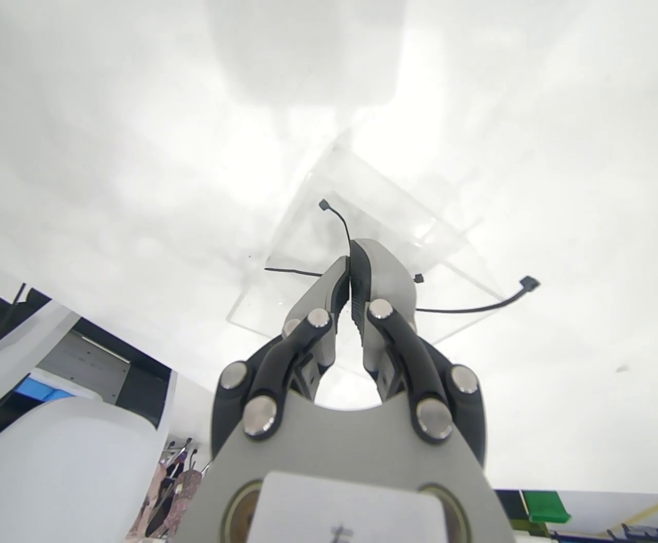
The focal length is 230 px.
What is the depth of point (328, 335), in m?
0.08
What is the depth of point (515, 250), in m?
0.13
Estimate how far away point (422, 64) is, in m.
0.09
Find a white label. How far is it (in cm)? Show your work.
Location: (298, 508)
Edge pixels: (256, 507), (442, 507)
Apparent size = 442 - 256 = 186 px
True size: about 3.5 cm
Depth = focal length * true size / apparent size = 230 * 3.5 / 186 = 4.3 cm
